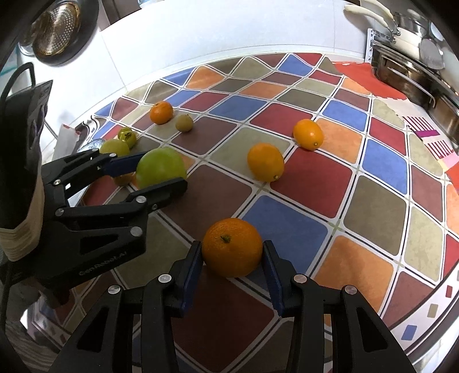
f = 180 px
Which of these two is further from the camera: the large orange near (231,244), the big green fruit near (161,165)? the big green fruit
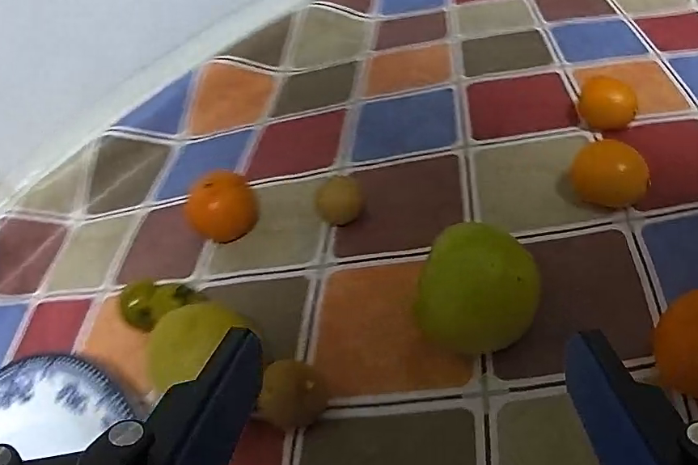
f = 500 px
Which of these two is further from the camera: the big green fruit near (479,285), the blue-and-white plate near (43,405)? the blue-and-white plate
